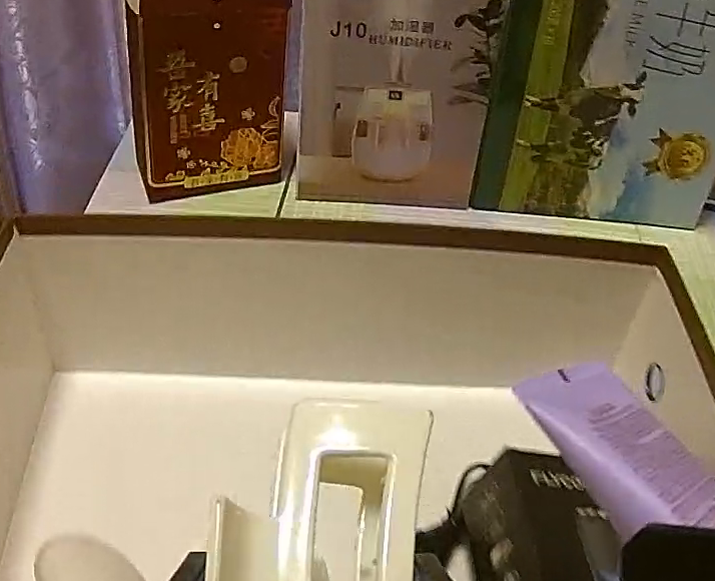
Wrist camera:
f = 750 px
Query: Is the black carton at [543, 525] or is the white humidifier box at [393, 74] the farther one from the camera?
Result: the white humidifier box
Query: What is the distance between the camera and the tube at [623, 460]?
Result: about 159 millimeters
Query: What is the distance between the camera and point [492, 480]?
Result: about 327 millimeters
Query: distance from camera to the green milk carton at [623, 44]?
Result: about 474 millimeters
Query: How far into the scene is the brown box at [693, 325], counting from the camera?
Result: about 330 millimeters
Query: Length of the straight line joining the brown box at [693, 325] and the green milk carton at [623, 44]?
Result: about 236 millimeters
